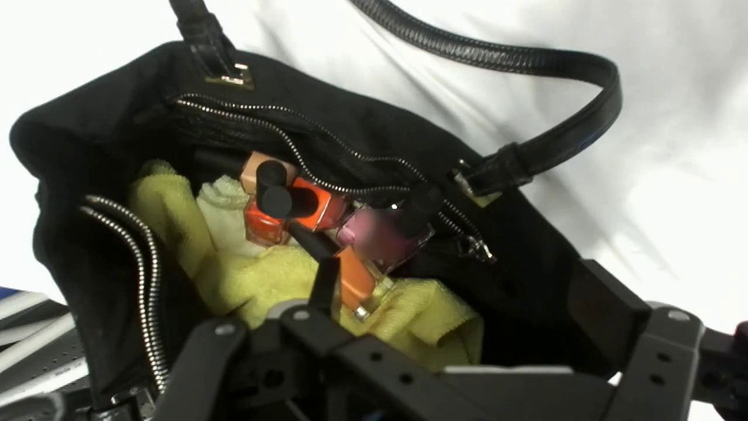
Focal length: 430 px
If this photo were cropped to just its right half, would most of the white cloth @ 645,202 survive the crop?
yes
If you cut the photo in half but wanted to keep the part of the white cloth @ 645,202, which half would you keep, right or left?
right
